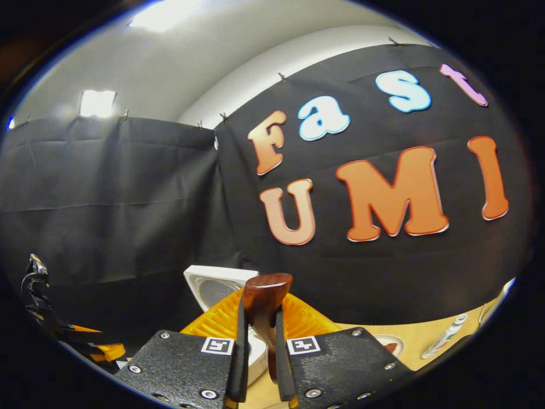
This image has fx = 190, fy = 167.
Question: Compute the depth of the wooden spoon seen at 265,298 in camera coordinates. [m]
Answer: It's 0.094 m away.

Question: Do you think the surface at 351,147 or the surface at 205,328 is closer to the camera?
Answer: That would be the surface at 205,328.

Question: Depth of the surface at 151,300 from the viewer (m)?
Answer: 0.552 m from the camera.

Question: what depth is the surface at 210,343 at
[m]
Answer: Estimated at 0.057 m.

Question: Can you tell me which is farther away, the surface at 105,206 or the surface at 236,237?
Answer: The more distant is the surface at 236,237.

Question: Could you estimate how far the surface at 348,178 is from the camera (m)?
Answer: The depth is 0.621 m.

Question: Distance between the wooden spoon seen at 265,298 and the surface at 348,178 please
[m]
Answer: approx 0.620 m

